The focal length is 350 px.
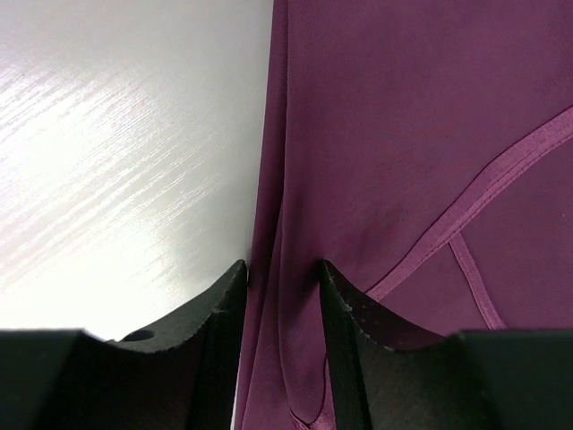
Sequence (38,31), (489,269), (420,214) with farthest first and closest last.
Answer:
(489,269) > (420,214) > (38,31)

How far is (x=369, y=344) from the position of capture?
62mm

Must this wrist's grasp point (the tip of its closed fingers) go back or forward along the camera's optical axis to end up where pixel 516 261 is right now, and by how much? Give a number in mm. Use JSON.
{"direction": "forward", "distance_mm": 34}

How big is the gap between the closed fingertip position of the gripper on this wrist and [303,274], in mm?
11

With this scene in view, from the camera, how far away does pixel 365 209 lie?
0.151 metres

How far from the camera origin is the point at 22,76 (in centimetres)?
11.4

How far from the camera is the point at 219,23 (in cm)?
12.2

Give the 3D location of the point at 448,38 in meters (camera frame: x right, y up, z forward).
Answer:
(0.065, 0.071, 0.137)

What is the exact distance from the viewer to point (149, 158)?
5.13 inches

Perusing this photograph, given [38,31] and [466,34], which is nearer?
[38,31]

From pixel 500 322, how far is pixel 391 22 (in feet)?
0.539

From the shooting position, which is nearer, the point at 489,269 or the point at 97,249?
the point at 97,249

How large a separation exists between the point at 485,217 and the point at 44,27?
194 millimetres

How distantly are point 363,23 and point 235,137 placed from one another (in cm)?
6.3

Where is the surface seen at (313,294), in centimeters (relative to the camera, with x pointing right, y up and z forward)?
(1.3, -3.5, 15.7)

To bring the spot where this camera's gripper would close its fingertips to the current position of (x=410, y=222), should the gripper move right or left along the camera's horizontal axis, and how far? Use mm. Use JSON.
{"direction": "right", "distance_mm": 59}

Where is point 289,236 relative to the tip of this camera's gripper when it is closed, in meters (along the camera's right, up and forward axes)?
(0.004, 0.012, -0.005)

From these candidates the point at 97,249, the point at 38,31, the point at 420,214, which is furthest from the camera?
the point at 420,214

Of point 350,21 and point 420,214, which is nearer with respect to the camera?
point 350,21

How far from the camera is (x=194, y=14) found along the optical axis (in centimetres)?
12.0

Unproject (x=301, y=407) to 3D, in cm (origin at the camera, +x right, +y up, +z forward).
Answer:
(0.8, -9.6, 17.4)

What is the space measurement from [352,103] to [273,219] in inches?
2.17

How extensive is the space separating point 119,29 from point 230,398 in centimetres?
12.3

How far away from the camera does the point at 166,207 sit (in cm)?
13.7

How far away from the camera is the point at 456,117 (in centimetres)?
14.9

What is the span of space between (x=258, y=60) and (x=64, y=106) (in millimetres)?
70

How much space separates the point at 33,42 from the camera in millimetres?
112
